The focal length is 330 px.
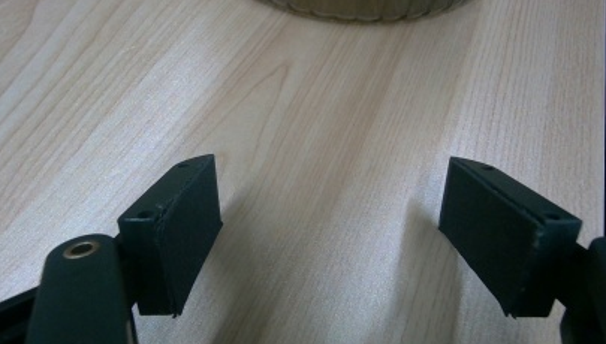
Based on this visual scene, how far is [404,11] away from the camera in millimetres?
147

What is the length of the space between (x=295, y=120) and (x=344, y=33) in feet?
0.174

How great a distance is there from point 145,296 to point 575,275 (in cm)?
8.4

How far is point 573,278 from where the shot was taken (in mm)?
61

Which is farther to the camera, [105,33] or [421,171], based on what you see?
[105,33]

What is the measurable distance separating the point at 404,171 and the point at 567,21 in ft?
0.403

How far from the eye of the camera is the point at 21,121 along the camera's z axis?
0.395 ft

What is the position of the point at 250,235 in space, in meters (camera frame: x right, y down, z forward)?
(-0.016, 0.020, 0.102)

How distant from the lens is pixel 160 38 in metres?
0.142

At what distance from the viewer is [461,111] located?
0.127 meters

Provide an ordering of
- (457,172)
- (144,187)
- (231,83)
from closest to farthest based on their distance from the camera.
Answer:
(457,172)
(144,187)
(231,83)

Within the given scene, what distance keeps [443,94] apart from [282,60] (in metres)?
0.068

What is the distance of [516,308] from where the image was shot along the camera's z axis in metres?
0.067

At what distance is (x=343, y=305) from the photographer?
93 mm

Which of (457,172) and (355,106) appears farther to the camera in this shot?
(355,106)

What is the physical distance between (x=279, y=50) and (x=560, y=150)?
0.384 feet

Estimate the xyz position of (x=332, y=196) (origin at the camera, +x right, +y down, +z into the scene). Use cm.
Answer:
(1.0, 0.8, 10.9)

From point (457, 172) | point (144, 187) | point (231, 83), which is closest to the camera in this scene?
point (457, 172)

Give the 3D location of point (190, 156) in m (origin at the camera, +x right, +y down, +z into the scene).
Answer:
(-0.040, -0.006, 0.115)

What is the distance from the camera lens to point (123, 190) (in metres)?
0.108

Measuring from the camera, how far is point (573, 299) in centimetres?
6.1

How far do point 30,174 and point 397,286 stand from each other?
0.414 feet
